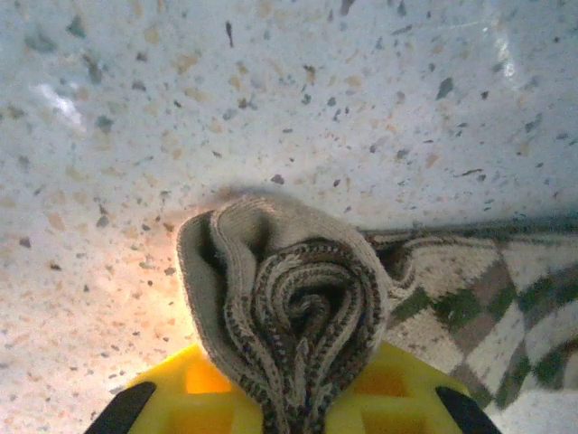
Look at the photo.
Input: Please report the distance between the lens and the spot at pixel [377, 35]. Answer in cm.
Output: 6.4
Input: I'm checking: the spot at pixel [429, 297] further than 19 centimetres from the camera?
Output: no
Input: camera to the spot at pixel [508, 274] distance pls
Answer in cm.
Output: 10.5
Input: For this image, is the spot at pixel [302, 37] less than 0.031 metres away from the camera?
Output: no
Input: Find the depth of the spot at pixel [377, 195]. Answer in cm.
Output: 8.6
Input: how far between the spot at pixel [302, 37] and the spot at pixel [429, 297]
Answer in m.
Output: 0.076
